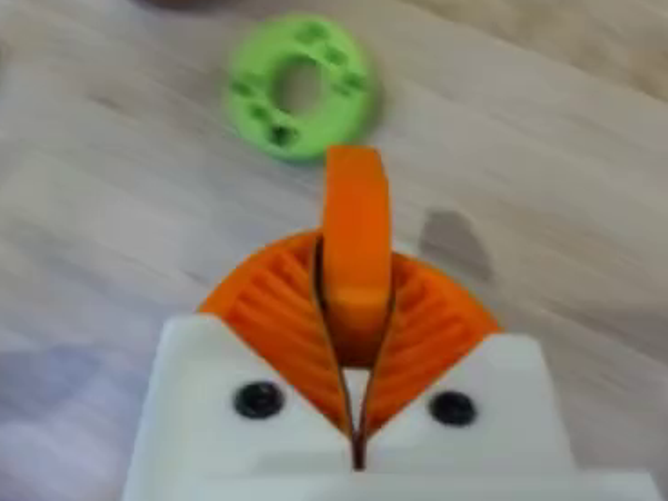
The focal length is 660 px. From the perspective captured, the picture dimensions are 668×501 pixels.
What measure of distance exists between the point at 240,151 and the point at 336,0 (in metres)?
0.118

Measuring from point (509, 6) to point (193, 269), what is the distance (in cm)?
26.1

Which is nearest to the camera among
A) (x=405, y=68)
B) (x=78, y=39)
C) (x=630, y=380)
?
(x=630, y=380)

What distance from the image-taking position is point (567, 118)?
0.396 m

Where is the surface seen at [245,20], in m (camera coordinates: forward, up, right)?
(0.440, 0.154, -0.059)

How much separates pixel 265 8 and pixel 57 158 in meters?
0.175

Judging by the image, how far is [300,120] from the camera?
0.415m

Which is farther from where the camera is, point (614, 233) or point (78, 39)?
point (78, 39)

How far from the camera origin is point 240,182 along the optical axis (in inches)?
16.89

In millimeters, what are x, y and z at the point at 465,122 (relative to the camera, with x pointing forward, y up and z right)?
(407, 79, 81)

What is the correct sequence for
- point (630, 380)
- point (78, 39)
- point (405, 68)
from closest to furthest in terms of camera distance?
point (630, 380) < point (405, 68) < point (78, 39)

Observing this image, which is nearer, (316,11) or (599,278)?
(599,278)

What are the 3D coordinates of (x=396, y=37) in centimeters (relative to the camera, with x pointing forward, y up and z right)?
(42.0, 13.7, 4.0)

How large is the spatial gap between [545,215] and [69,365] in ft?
1.032

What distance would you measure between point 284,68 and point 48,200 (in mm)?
185

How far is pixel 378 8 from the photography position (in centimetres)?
42.5

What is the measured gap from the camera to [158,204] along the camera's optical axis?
43.7cm

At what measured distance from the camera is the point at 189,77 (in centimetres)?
44.3

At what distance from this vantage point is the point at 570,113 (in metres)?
0.396

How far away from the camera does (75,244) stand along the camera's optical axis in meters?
0.445

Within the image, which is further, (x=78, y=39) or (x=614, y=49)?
(x=78, y=39)

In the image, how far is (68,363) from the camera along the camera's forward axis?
1.433 ft

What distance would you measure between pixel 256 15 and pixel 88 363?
0.833 ft
